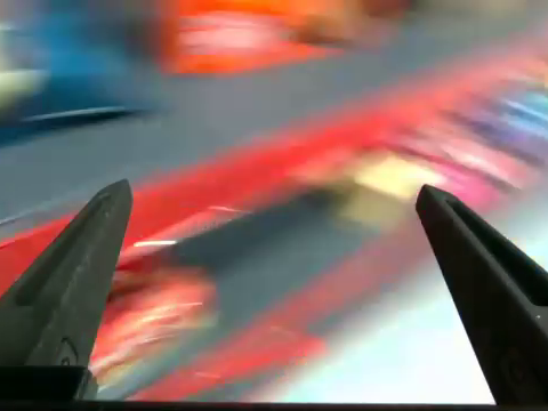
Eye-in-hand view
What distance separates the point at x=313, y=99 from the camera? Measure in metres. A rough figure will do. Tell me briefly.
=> The z-distance from the camera to the point at x=313, y=99 is 0.31 meters.
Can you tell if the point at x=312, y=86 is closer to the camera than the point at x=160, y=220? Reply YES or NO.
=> NO
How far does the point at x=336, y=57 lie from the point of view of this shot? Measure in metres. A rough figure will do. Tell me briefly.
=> The distance between the lens and the point at x=336, y=57 is 0.35 meters.
